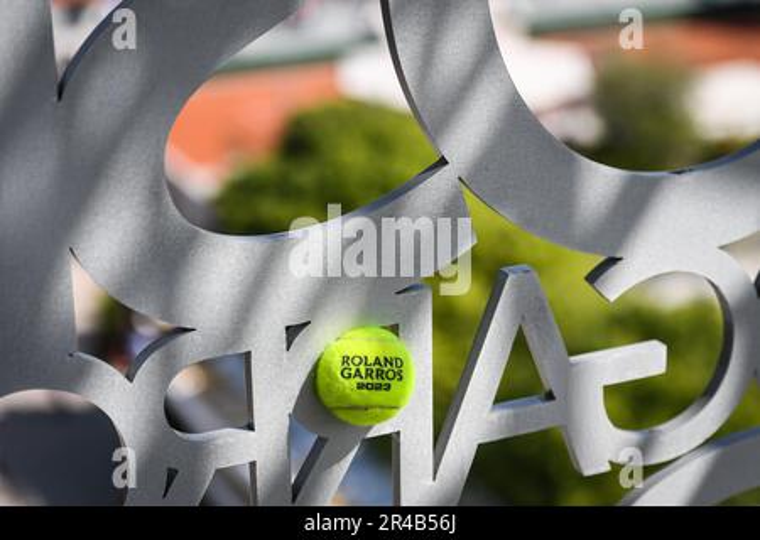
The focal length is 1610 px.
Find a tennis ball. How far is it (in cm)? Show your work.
Position in the image: (365, 377)
Edge pixels: (325, 405), (404, 346)
Apparent size = √((404 - 325)² + (405 - 346)²) = 99 px
Actual size ≈ 6.7 cm
Distance = focal length × actual size / apparent size = 1610 × 6.7 / 99 = 109.0 cm
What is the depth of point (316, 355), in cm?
109.4
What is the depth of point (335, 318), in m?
1.095
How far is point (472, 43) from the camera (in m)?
1.081
